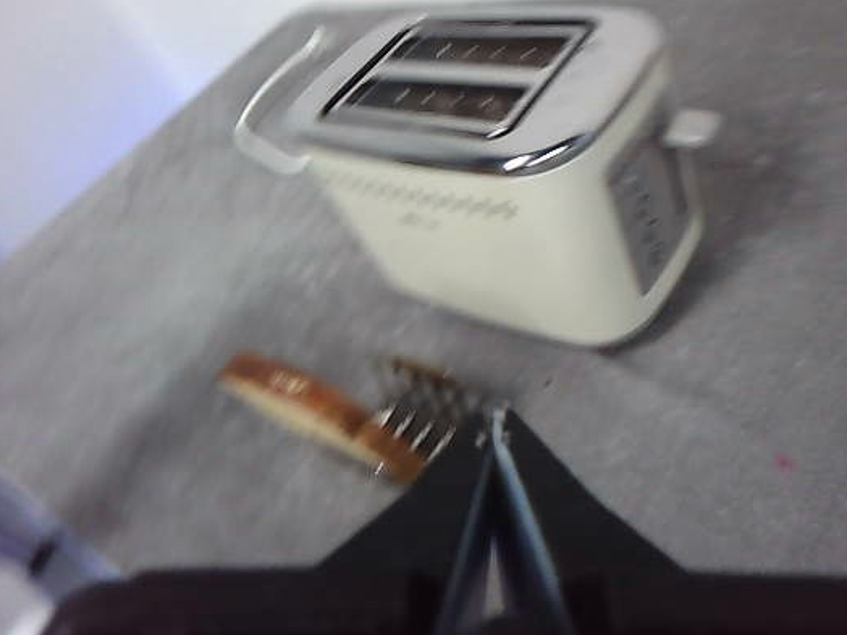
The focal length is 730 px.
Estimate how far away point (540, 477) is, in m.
0.10
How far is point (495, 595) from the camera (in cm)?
35.0
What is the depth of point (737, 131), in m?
0.61
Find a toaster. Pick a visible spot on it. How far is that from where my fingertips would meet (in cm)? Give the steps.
Where the fingertips would meet: at (500, 463), depth: about 12.3 cm
Toaster: at (498, 149), depth: about 38.9 cm
Ahead = object depth - fingertip depth = 38.9 - 12.3 = 26.6 cm
Right of the fingertips: about 0.1 cm
Down from the fingertips: about -10.4 cm
Distance = sqrt(ahead^2 + right^2 + down^2) = sqrt(26.6^2 + 0.1^2 + (-10.4)^2) = 28.6 cm
